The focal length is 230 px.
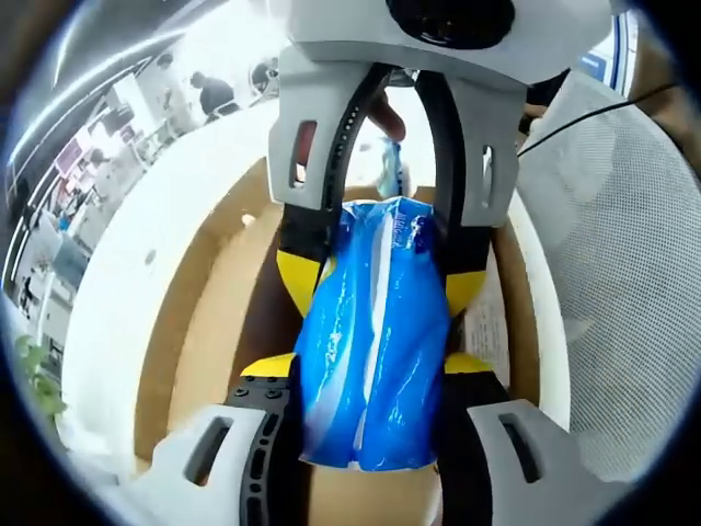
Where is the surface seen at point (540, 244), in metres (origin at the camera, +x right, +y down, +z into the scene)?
(0.208, -0.011, 0.209)

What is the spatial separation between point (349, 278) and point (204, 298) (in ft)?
0.602

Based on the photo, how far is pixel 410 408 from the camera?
0.216ft

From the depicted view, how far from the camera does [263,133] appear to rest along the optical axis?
472 mm

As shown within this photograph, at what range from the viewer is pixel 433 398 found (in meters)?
0.069

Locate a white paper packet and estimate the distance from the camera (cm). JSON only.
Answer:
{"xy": [491, 329], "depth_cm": 11.7}

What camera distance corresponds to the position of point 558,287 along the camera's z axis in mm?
177

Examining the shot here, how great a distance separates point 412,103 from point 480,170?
50.6 cm

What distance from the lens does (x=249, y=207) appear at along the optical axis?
0.200m

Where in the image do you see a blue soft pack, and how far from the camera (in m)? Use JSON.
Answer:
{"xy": [372, 340], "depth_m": 0.083}

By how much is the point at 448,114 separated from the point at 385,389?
0.328 ft

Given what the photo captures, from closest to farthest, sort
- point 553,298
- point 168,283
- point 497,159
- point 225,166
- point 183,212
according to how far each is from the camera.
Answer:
point 497,159 → point 553,298 → point 168,283 → point 183,212 → point 225,166

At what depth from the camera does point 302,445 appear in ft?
0.198

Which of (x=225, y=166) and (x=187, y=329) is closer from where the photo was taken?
(x=187, y=329)

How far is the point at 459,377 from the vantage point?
0.076m

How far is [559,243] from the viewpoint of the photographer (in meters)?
0.187

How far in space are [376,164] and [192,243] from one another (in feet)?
0.709

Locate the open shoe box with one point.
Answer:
(207, 318)

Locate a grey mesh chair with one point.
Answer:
(625, 274)

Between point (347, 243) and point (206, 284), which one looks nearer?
point (347, 243)

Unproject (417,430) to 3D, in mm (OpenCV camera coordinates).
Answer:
(20, 60, 61)
